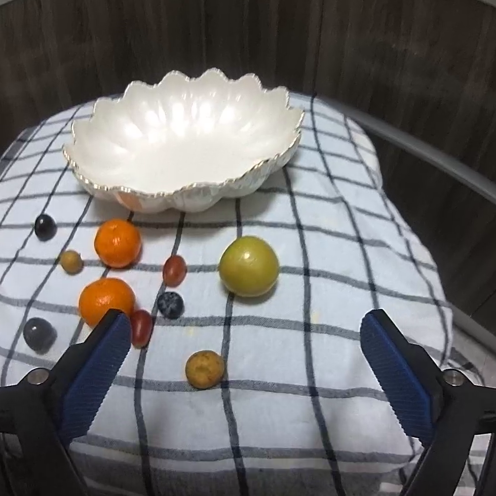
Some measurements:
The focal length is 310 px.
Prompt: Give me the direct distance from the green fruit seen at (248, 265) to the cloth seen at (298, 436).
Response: 128 mm

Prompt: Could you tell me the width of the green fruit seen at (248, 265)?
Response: 45 mm

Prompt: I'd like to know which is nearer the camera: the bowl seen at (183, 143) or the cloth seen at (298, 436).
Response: the cloth

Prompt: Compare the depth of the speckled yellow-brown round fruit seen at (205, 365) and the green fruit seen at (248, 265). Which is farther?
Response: the green fruit

